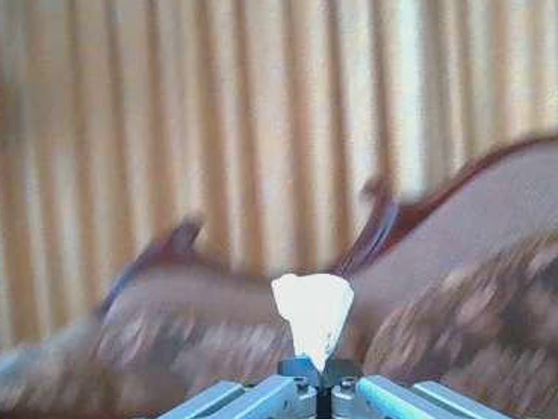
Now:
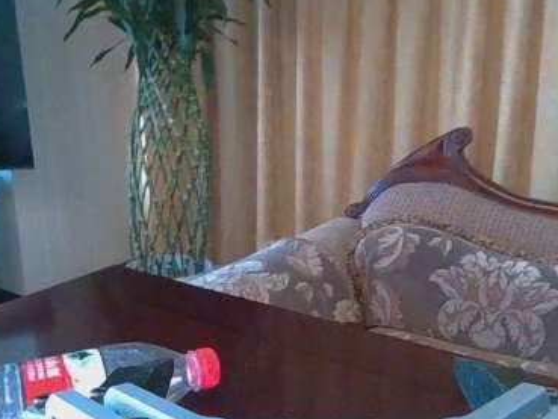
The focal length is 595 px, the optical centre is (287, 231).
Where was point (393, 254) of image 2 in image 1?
[136, 345]
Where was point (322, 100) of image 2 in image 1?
[60, 206]
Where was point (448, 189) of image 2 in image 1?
[185, 276]
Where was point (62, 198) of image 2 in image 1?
out of view
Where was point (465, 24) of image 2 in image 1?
[187, 127]
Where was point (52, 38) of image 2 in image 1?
out of view
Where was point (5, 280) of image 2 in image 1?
out of view
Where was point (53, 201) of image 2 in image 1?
out of view
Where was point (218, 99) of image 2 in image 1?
out of view
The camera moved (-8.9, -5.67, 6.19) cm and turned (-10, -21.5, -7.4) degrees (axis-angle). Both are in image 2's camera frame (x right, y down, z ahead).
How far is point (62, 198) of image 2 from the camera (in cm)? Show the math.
Match in image 1: out of view, so can't triangulate
Estimated depth ≈ 275.1 cm
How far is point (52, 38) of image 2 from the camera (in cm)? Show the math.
Match in image 1: out of view, so can't triangulate
Estimated depth ≈ 257.6 cm
